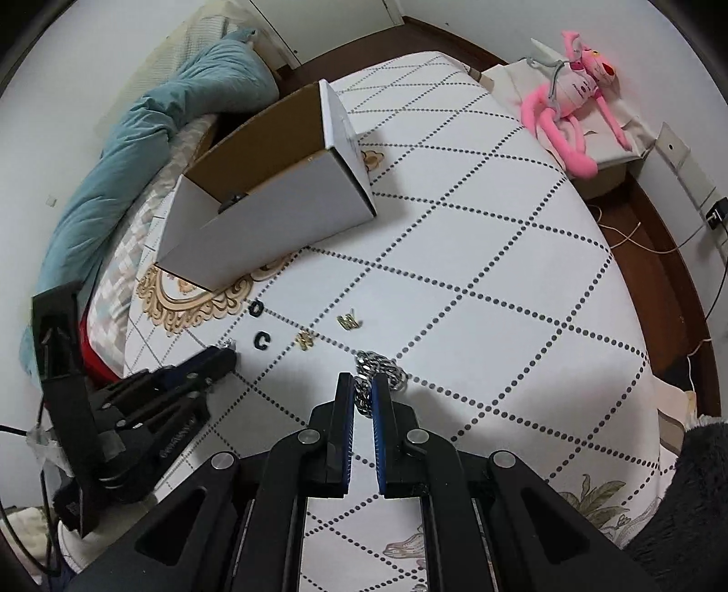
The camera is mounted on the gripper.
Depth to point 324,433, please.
approximately 7.6 centimeters

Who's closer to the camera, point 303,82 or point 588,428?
point 588,428

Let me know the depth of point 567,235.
approximately 13.7 centimeters

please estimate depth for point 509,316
approximately 14.2 centimeters

